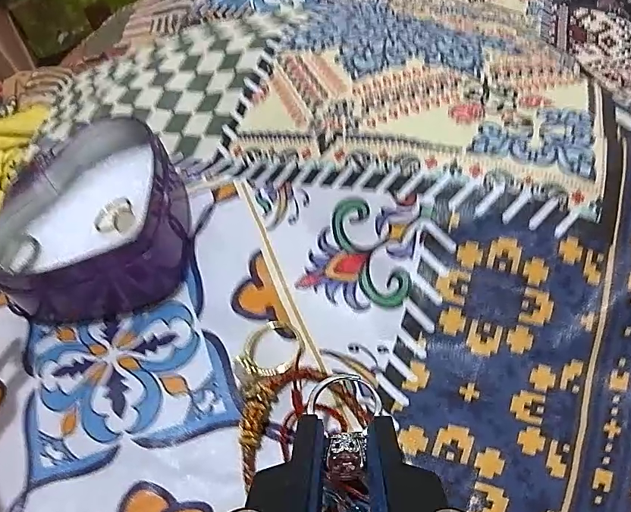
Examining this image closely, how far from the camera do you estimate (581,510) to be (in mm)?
109

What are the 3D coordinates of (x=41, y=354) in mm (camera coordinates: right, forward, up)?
(-114, 168, -37)

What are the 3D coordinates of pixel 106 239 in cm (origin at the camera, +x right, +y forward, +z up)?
(-8.4, 17.7, 0.8)

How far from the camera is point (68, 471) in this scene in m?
0.136

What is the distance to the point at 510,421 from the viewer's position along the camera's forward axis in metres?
0.131

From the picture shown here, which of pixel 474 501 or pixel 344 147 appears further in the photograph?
pixel 344 147

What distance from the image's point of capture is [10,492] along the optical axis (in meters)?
0.127

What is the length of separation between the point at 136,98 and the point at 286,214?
140 mm

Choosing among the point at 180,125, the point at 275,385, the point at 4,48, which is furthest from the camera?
the point at 4,48

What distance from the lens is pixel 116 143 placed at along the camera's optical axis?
0.723 ft

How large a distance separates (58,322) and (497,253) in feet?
0.597

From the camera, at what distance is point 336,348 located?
158 millimetres

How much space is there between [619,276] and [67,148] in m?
0.251

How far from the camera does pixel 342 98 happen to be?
0.209m

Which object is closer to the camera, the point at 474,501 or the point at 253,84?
the point at 474,501

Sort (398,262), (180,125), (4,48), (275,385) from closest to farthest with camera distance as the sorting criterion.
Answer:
1. (275,385)
2. (398,262)
3. (180,125)
4. (4,48)

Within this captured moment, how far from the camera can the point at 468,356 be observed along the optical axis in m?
0.150

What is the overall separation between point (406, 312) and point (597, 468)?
85mm

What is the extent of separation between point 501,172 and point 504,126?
0.101 ft

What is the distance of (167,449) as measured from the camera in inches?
5.53

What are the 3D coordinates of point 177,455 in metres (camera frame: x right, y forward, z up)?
(-0.046, 0.139, -0.064)

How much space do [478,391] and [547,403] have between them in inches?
0.93

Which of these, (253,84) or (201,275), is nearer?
(201,275)
